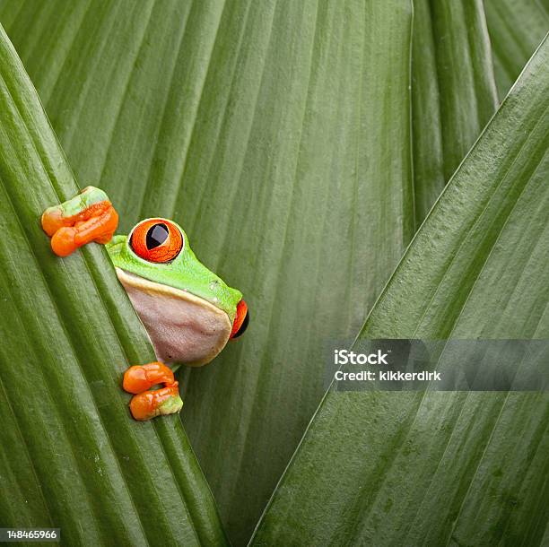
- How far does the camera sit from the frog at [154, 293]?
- approximately 142 millimeters
